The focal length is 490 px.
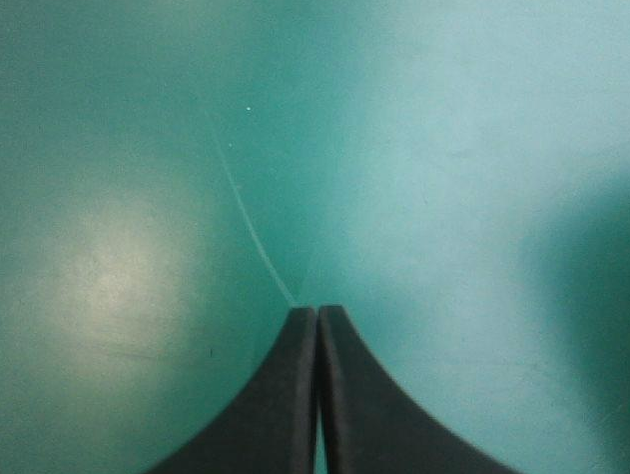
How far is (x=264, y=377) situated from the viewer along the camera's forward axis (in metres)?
0.086

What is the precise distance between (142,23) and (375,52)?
95 millimetres

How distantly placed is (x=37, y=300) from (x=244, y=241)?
0.084 metres

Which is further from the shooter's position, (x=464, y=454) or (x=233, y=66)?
(x=233, y=66)

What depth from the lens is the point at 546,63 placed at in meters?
0.197

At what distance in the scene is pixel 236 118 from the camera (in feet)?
0.647

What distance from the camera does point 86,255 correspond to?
0.197 meters

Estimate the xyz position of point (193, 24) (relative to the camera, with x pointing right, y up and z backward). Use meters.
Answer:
(-0.049, 0.086, -0.197)

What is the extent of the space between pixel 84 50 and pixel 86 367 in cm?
12.6

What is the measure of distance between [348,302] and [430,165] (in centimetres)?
6.4

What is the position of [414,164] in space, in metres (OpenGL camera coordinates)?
(0.040, 0.029, -0.197)

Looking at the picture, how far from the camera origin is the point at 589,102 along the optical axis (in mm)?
198

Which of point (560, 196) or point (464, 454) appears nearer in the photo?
point (464, 454)

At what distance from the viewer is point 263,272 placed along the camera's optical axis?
7.76 inches

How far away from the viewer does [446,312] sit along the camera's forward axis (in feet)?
0.647

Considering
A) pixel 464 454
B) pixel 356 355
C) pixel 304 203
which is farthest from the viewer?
pixel 304 203

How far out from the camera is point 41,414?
0.197 metres

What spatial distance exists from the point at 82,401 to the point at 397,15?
0.197 m

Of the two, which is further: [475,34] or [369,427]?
[475,34]

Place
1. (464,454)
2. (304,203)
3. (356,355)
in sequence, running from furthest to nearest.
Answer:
1. (304,203)
2. (356,355)
3. (464,454)

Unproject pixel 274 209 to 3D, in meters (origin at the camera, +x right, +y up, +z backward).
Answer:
(-0.016, 0.011, -0.197)

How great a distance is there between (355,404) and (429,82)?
15.4 cm

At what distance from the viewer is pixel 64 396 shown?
197mm
